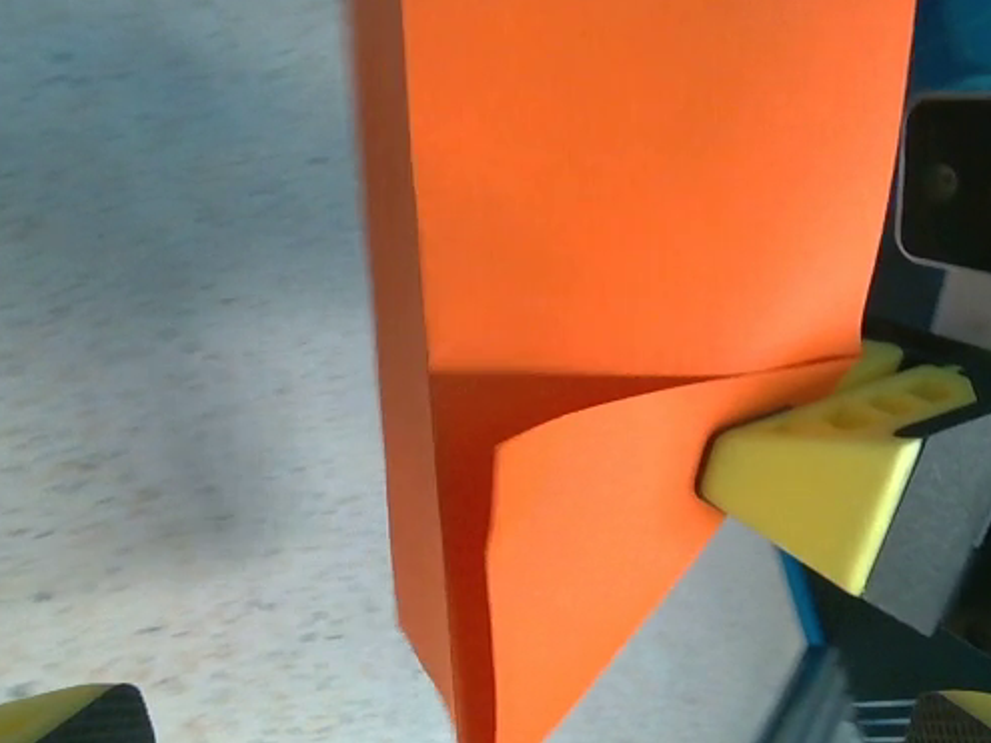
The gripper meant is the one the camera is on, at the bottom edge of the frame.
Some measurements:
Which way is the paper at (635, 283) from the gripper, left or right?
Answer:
Right.
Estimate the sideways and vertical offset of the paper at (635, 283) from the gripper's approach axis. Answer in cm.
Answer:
1.9 cm to the right and 3.5 cm up.
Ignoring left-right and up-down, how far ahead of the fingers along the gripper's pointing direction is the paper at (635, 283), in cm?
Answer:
6.9 cm.
